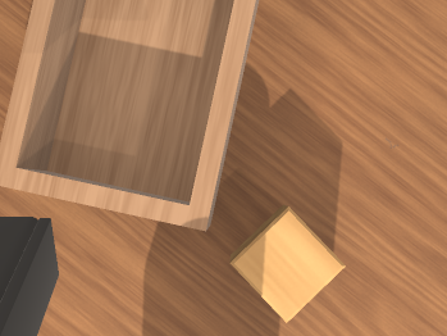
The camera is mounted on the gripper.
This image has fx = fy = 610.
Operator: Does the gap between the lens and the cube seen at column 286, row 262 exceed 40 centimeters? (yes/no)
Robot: no
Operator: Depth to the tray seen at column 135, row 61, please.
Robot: 22.8 centimeters
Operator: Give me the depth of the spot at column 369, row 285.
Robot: 22.6 centimeters
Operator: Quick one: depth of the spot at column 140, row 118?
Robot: 22.7 centimeters
